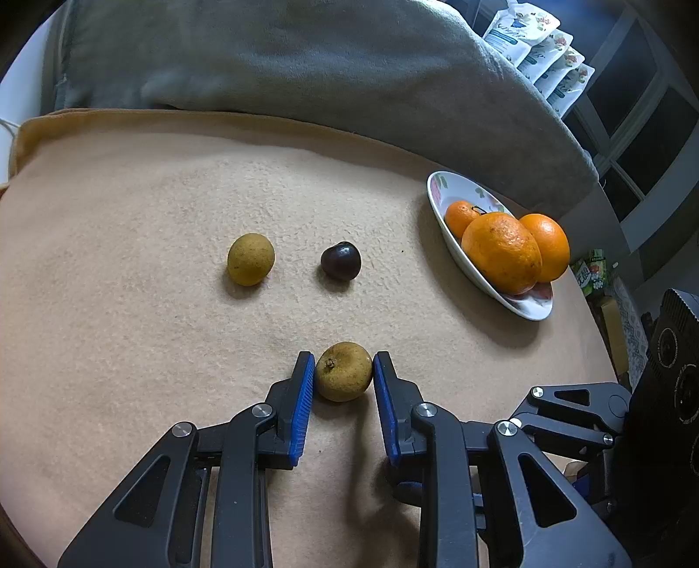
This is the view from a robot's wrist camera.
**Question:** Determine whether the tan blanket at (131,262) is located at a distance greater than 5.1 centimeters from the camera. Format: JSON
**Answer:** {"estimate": true}

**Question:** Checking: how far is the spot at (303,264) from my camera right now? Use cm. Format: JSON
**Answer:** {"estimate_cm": 15.6}

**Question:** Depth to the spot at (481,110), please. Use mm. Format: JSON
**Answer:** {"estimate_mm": 220}

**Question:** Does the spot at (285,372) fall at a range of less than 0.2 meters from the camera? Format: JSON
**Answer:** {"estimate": true}

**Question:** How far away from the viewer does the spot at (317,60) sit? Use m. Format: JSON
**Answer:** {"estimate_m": 0.158}

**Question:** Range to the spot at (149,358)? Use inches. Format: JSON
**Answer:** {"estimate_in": 3.7}

